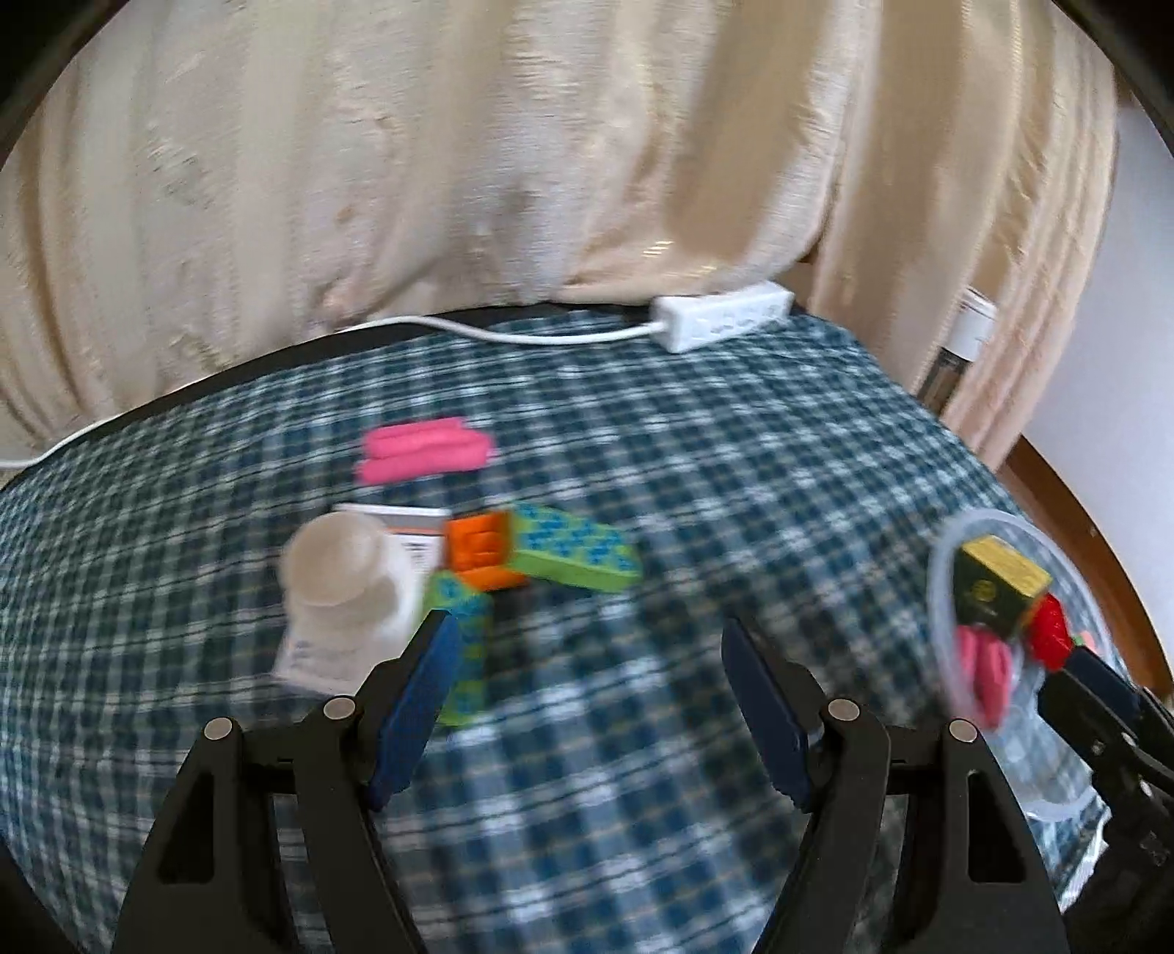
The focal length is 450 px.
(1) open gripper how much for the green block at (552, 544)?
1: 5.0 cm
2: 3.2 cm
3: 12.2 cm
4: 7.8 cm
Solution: 2
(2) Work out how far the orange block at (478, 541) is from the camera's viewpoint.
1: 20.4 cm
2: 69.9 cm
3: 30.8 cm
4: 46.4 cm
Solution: 1
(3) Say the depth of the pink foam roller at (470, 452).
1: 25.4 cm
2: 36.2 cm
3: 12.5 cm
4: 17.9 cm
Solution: 1
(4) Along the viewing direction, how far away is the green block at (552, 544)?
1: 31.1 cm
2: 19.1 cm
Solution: 2
